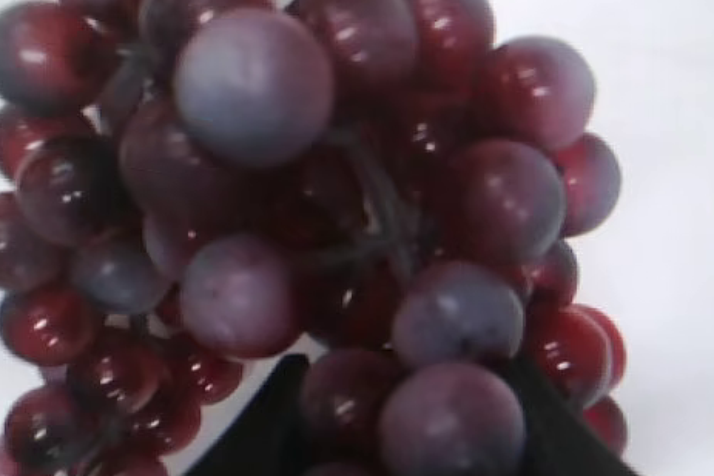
The physical width of the grape @ (253, 85) comes out to 2 centimeters.
Judging by eye, the grape @ (253, 85) is 9 centimeters from the camera.
